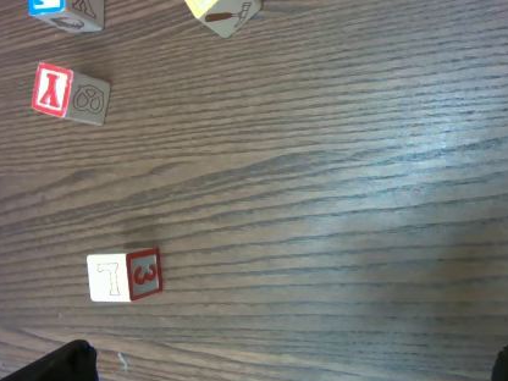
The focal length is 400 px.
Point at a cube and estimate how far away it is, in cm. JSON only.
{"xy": [126, 274], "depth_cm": 23.4}
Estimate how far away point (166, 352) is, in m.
0.266
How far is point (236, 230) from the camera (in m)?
0.243
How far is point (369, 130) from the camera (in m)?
0.213
